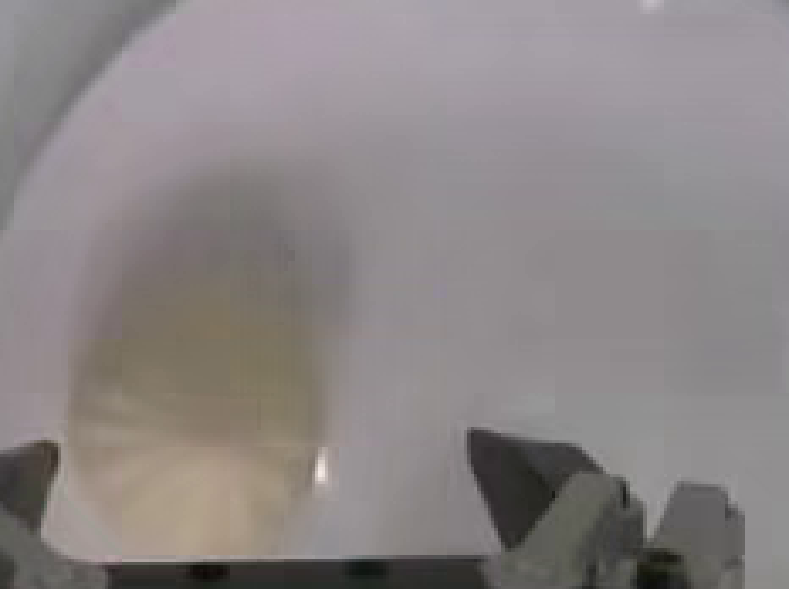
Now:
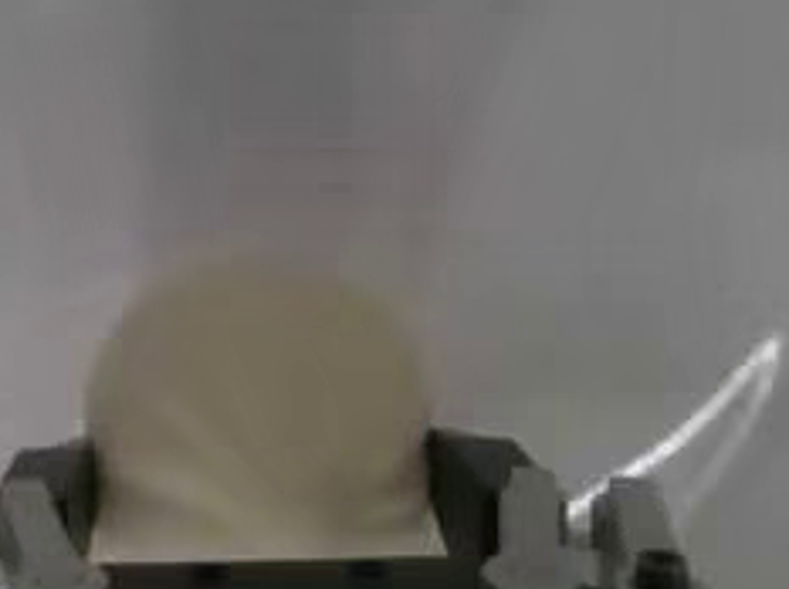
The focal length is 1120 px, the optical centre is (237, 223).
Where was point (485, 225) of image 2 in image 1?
hidden
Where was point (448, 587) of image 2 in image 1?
on the gripper
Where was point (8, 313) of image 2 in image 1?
out of view
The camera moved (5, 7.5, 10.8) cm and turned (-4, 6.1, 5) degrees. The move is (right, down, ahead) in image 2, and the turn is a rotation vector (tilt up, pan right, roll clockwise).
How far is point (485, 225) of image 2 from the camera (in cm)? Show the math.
Same point in image 1: hidden, so can't triangulate
Depth by eye ≈ 27.5 cm
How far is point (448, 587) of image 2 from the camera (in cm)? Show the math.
Same point in image 1: it moves with the camera, so can't triangulate
Depth by eye ≈ 16.6 cm
